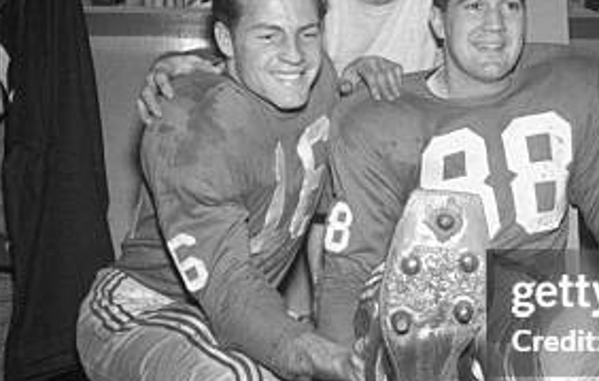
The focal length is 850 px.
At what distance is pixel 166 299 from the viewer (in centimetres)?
160

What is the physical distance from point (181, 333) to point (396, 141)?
19.7 inches

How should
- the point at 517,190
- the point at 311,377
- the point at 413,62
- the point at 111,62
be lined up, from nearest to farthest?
1. the point at 311,377
2. the point at 517,190
3. the point at 413,62
4. the point at 111,62

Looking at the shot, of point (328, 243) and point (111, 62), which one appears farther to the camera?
point (111, 62)

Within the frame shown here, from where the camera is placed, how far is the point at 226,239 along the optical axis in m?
1.36

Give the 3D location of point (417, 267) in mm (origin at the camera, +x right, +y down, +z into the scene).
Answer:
(141, 91, 997)

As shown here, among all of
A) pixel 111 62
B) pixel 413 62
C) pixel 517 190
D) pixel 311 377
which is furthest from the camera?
pixel 111 62

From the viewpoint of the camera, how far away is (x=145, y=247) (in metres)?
1.64

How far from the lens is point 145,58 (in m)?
3.17

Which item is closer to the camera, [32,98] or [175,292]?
[175,292]

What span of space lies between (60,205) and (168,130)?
0.86m

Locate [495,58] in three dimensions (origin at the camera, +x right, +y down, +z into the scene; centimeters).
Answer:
(35, -24, 150)

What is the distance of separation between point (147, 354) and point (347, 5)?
3.16 ft

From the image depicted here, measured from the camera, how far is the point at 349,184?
4.98 ft

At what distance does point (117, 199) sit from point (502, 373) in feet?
6.54

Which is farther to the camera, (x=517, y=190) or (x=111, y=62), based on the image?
(x=111, y=62)

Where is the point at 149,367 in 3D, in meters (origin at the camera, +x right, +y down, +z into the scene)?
(-0.24, 0.29, 1.42)

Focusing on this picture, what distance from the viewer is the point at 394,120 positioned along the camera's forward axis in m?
1.53

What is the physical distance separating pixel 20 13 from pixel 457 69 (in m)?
1.23

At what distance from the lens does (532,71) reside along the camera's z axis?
155 centimetres

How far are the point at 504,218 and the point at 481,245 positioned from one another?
0.48 m

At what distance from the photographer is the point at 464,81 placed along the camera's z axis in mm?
1542

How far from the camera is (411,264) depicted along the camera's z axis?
100 centimetres
